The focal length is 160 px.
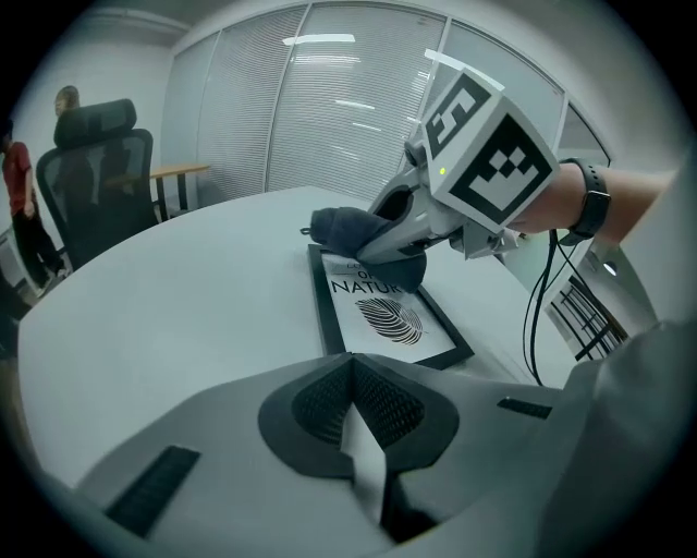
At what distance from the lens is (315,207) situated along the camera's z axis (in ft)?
1.409

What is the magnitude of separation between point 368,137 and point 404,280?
1275 mm

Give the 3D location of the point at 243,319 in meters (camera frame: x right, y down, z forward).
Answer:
(-0.090, 0.038, 0.123)

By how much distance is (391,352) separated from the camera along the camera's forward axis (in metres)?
0.132

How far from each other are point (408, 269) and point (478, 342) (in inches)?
5.30

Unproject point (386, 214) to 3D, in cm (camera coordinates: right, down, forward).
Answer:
(4.3, -7.1, 18.5)

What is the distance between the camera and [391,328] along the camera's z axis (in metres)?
0.154

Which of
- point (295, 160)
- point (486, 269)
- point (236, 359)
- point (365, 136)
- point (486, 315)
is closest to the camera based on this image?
point (236, 359)

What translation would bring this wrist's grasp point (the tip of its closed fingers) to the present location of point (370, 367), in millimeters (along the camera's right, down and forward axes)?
(4, -1, -25)

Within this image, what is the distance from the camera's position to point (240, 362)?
96 mm

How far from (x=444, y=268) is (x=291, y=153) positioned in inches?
56.00

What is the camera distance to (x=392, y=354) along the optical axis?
0.426 ft

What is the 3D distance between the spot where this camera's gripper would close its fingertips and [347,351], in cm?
1.7

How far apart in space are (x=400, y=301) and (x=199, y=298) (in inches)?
8.40

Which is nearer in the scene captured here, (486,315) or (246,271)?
(246,271)

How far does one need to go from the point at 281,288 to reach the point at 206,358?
94 millimetres

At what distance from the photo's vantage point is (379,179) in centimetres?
113.4

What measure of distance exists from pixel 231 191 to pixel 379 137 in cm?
147.5

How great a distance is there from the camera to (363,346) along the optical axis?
13.0cm

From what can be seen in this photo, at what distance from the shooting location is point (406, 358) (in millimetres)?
130

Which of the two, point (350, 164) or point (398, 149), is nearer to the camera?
point (398, 149)

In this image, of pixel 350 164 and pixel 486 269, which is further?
pixel 350 164

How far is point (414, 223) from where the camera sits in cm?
12.8

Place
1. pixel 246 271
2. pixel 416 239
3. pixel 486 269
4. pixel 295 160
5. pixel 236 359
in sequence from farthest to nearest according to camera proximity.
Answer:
pixel 295 160 > pixel 486 269 > pixel 246 271 > pixel 416 239 > pixel 236 359

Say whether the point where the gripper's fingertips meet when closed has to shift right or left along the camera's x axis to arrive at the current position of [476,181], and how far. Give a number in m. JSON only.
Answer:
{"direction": "right", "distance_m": 0.062}

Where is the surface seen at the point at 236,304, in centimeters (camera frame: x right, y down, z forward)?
(-10.3, 2.7, 13.3)

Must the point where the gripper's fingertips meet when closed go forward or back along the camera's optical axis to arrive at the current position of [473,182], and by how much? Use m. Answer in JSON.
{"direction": "back", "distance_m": 0.039}
